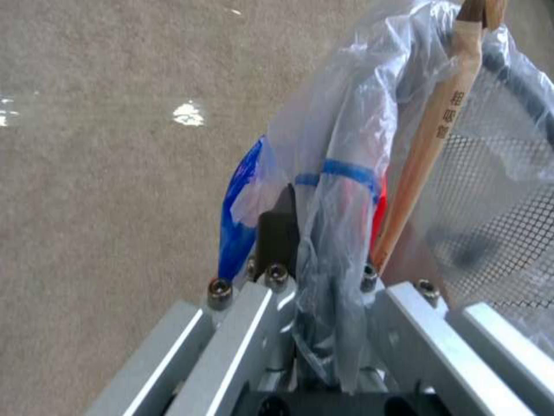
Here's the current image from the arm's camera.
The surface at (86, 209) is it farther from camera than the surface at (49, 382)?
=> Yes.
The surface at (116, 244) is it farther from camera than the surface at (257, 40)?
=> No.
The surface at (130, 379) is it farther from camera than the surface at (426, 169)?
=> No.
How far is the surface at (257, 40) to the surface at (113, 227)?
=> About 40.0 cm.
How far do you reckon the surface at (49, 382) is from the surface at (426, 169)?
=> About 43.1 cm.
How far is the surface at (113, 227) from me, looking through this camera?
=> About 40.2 cm.
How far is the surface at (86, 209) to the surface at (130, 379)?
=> About 40.2 cm.
